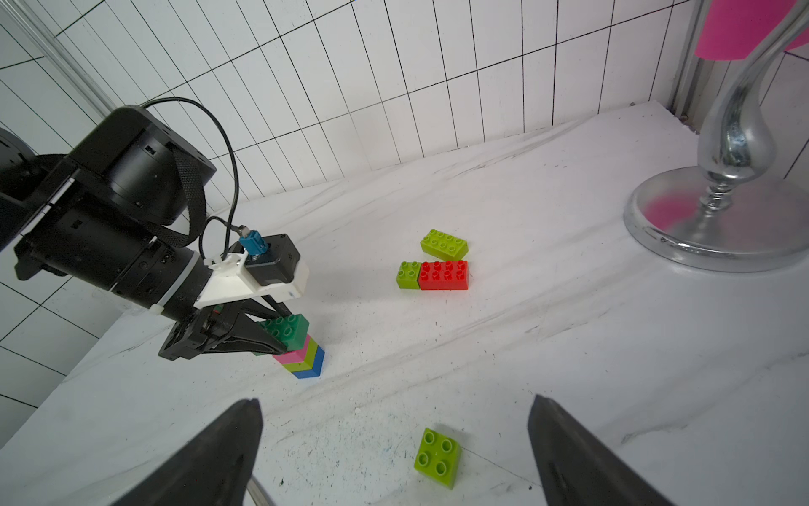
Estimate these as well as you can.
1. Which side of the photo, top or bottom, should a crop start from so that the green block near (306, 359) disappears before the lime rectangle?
bottom
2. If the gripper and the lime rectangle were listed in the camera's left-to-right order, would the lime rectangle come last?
yes
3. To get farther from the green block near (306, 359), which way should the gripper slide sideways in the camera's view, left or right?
right
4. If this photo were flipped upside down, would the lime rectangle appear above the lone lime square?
no
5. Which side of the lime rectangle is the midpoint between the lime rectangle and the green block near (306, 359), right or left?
left
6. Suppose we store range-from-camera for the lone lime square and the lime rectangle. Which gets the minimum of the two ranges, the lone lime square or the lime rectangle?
the lone lime square
